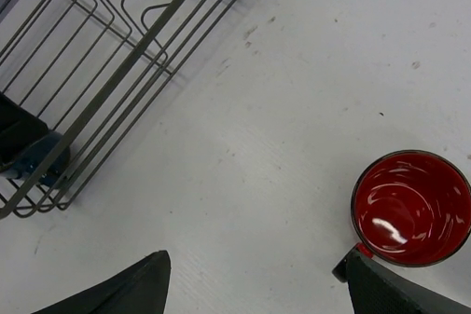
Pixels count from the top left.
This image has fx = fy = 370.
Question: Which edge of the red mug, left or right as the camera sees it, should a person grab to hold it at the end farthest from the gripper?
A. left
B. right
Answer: B

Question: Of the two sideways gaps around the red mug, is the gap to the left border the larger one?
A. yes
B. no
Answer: A

